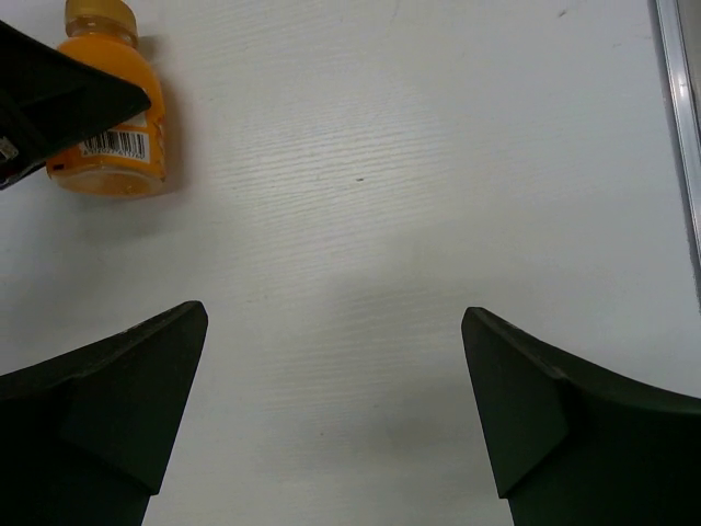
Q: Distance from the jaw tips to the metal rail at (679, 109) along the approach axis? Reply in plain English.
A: Counting only the direction the gripper points, the metal rail at (679, 109) is ahead of the jaw tips by 16.2 cm.
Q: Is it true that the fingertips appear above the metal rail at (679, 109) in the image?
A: No.
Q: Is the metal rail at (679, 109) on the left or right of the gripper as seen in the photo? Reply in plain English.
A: To line up with the metal rail at (679, 109), the gripper must shift right.
